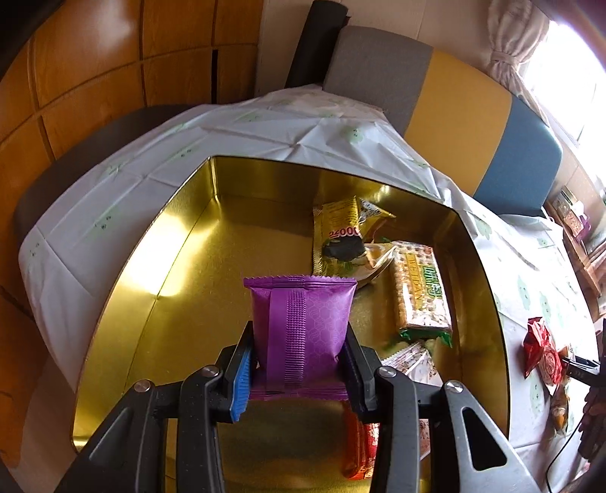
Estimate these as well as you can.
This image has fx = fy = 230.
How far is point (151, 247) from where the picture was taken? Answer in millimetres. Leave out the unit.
147
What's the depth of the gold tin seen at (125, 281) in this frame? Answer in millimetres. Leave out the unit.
121
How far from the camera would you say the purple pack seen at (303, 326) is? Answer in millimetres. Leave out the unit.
89
